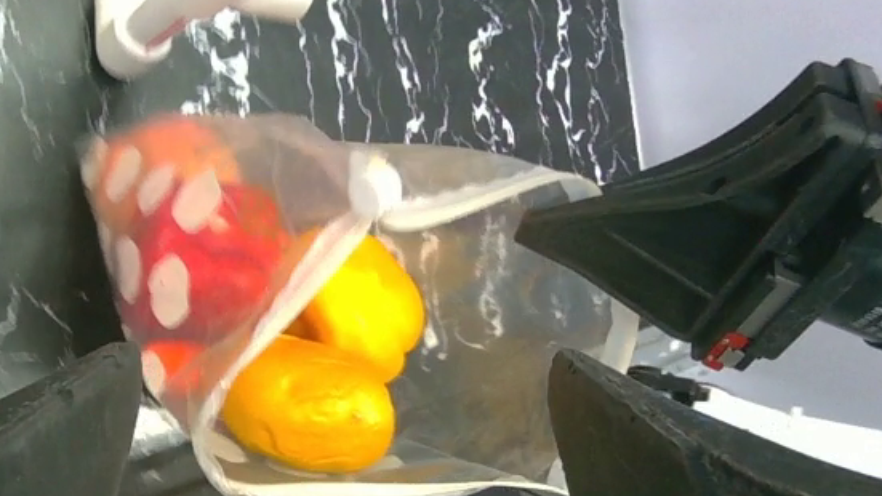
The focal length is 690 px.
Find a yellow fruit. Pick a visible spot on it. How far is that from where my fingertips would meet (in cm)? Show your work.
Where the fingertips would meet: pixel (341, 362), depth ≈ 14.9 cm
Yellow fruit: pixel (306, 405), depth ≈ 30.2 cm
Forward = object depth - fingertip depth = 30.2 - 14.9 = 15.3 cm
Right of the fingertips ≈ -1.8 cm
Down from the fingertips ≈ 3.7 cm
Total distance = √(forward² + right² + down²) = √(15.3² + (-1.8)² + 3.7²) = 15.8 cm
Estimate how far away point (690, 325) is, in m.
0.27
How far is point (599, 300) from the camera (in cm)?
32.7
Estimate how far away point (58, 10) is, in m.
0.41
